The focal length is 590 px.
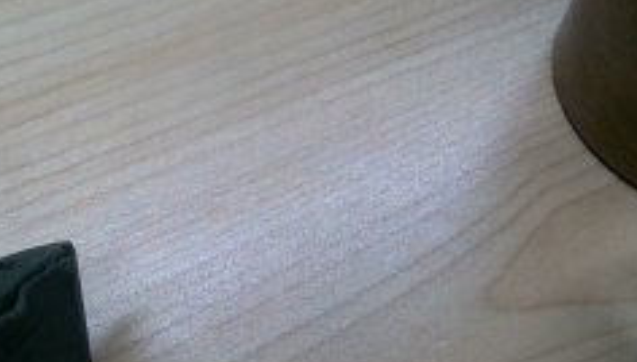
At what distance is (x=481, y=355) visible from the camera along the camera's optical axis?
0.318ft

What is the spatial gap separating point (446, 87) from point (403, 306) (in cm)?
5.0

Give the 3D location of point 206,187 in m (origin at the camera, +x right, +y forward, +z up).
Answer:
(-0.022, 0.113, -0.001)

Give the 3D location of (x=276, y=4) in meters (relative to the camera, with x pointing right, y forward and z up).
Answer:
(-0.010, 0.138, 0.040)

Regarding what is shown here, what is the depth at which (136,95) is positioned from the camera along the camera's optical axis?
0.124m

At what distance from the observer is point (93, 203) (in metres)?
0.111

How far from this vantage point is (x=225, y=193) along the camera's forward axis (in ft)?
0.369

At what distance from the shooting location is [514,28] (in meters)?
0.135

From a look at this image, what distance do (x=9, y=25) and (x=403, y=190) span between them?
9.5 cm

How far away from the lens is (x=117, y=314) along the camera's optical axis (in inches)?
3.92

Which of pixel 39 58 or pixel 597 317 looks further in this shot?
pixel 39 58

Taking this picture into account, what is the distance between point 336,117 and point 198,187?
31 mm

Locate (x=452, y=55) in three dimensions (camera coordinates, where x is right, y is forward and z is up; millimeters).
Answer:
(29, 131, 27)

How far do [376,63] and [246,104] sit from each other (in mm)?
30

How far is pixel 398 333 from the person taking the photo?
0.098 m

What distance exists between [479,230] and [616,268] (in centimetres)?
2.5

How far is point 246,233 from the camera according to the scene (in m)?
0.108

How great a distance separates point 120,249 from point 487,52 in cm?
8.7

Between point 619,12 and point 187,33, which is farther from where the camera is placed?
point 187,33

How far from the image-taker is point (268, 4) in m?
0.138

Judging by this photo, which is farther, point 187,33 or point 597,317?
point 187,33
